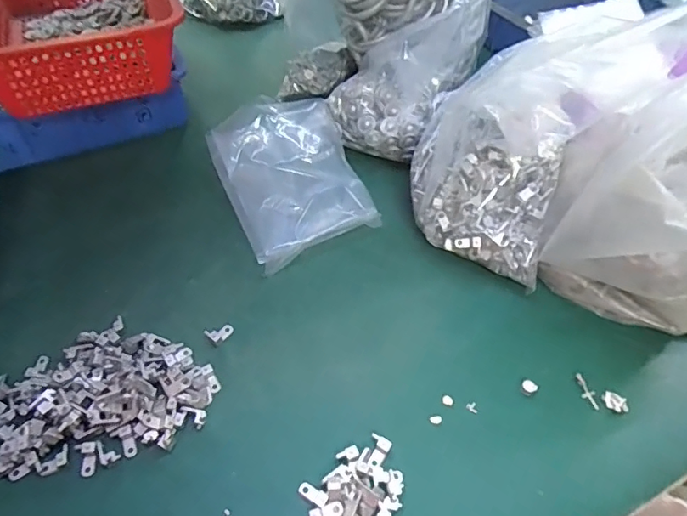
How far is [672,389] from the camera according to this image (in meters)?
0.45

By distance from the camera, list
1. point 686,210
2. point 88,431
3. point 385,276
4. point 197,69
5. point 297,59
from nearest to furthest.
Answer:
1. point 686,210
2. point 88,431
3. point 385,276
4. point 197,69
5. point 297,59

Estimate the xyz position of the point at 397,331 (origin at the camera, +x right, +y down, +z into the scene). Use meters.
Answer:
(0.050, 0.067, 0.468)

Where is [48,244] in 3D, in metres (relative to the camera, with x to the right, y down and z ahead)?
(-0.354, -0.016, 0.572)

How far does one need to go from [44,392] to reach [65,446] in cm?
5.3

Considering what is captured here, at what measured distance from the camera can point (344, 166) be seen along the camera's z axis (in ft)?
1.82

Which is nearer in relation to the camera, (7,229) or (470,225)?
(470,225)

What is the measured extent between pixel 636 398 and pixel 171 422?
15.38 inches

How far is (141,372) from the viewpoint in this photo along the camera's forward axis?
0.42 m

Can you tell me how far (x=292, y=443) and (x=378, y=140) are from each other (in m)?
0.34

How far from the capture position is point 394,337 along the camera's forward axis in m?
0.46

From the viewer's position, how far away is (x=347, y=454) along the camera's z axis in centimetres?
39.7

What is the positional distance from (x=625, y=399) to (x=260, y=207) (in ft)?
1.26

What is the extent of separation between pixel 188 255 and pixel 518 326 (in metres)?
0.35

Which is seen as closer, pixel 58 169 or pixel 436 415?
pixel 436 415

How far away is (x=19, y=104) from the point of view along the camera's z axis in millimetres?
498

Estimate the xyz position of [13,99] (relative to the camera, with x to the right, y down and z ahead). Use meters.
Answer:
(-0.351, -0.169, 0.495)

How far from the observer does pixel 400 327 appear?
47.0 centimetres

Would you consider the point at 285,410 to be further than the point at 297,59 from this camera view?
No

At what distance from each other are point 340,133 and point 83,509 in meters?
0.45

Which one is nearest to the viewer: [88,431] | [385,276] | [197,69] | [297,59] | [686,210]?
[686,210]

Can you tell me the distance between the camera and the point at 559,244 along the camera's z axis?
45.0cm

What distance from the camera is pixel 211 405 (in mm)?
423
